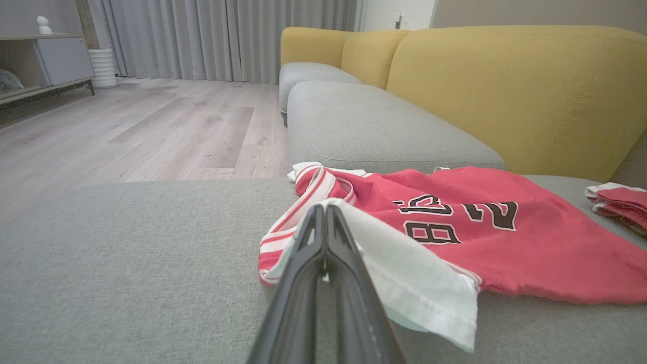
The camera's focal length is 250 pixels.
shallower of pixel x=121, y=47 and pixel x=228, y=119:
Pixel x=228, y=119.
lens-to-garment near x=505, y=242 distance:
0.8 ft.
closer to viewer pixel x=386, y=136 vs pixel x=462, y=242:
Pixel x=462, y=242.
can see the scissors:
No.
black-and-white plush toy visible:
No.
